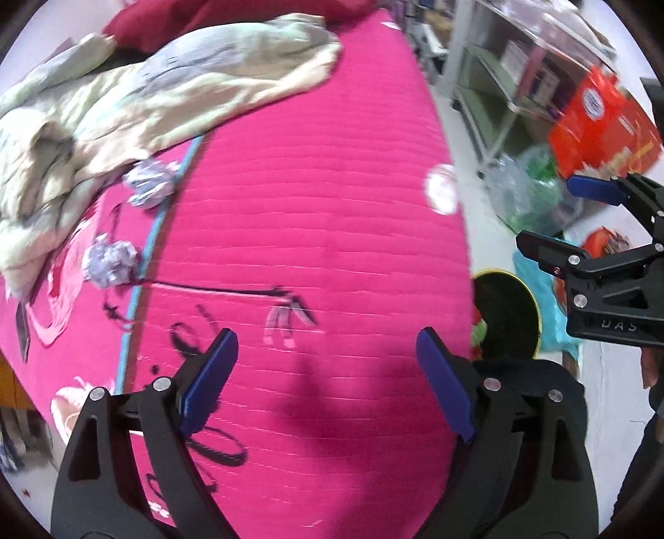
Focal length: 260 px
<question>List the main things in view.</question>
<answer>Pink bedcover, pale blanket, red pillow, crumpled wads, shelf rack, red bag, plastic bag, bin, black grippers</answer>
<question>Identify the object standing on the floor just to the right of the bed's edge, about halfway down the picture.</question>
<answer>It is a round, open bin with a dark inside and a yellowish rim.</answer>
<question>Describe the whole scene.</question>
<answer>A bed with a bright pink quilted cover fills the middle of the view, with a rumpled pale blanket and crumpled wads on its left side. To the right, a shelf rack, bags and an open bin stand on a pale floor. Black gripper jaws with blue pads reach in from the bottom and the right.</answer>
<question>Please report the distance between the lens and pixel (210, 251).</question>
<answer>Approx. 8.9 inches</answer>
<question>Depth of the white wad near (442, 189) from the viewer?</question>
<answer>Approx. 9.5 inches</answer>
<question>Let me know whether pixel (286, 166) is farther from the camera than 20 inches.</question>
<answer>No</answer>
